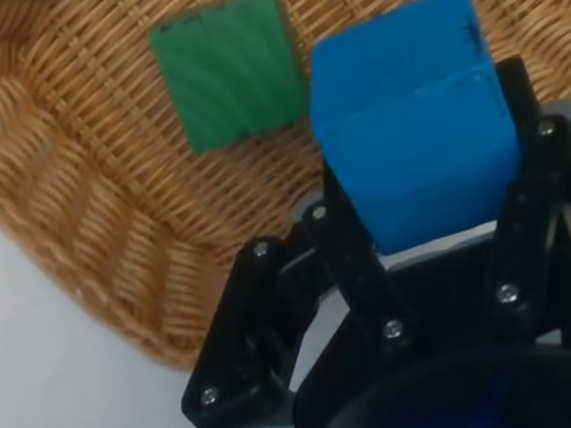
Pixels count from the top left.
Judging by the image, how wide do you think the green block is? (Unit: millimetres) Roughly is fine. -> about 49mm
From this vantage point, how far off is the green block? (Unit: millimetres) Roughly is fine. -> about 301mm
